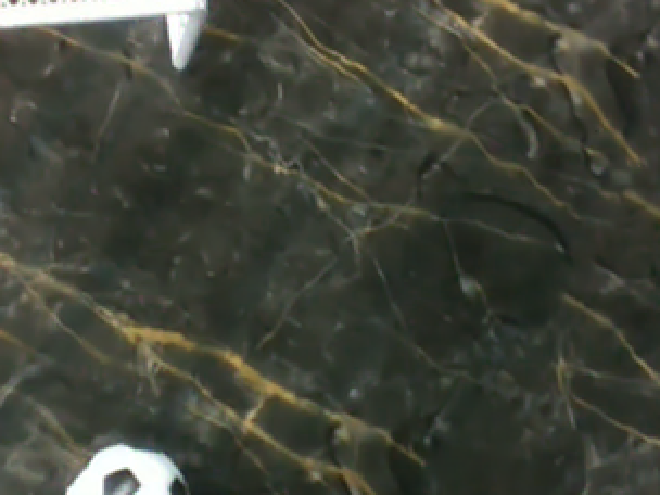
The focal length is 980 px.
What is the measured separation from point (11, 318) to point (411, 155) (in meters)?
0.14

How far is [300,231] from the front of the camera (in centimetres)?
31.0

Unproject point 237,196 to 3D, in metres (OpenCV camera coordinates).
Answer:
(-0.029, -0.016, 0.306)

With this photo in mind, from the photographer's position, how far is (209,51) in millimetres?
308

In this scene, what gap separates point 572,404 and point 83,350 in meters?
0.16

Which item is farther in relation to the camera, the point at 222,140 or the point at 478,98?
the point at 478,98

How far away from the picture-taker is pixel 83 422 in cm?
28.8

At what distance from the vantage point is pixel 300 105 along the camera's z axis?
12.34 inches

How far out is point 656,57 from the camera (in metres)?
0.35

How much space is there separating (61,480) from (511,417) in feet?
0.47

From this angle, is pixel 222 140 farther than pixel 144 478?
Yes

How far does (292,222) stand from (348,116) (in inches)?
1.55

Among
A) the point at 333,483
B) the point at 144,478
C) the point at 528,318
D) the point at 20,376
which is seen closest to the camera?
the point at 144,478

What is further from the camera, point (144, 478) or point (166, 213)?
point (166, 213)

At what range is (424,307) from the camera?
318 mm

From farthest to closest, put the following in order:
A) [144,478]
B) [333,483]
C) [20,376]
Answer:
[333,483]
[20,376]
[144,478]

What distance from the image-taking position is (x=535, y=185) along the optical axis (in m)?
0.33

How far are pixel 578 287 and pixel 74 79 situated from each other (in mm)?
175

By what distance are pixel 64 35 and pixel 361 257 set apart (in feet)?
0.38

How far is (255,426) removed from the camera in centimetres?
30.1

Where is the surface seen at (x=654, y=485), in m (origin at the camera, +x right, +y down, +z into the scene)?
(0.105, 0.078, 0.332)

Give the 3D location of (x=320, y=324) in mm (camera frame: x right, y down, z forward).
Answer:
(-3, 24, 309)

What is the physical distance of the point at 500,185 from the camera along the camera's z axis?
0.33 metres
